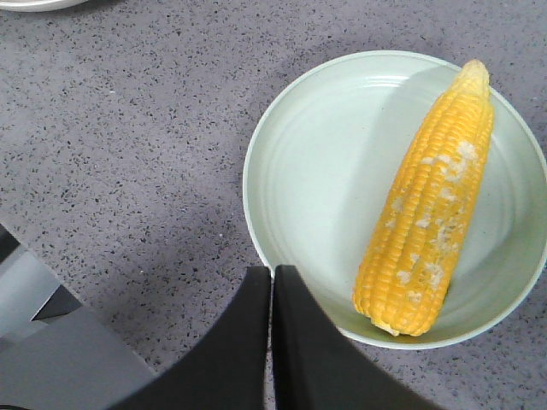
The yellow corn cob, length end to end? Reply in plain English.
Probably 17.0 centimetres.

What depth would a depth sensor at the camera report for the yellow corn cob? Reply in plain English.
22.1 centimetres, roughly.

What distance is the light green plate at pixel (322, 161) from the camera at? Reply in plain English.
Around 29.0 centimetres.

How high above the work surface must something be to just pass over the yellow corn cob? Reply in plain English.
It reaches 6.7 centimetres.

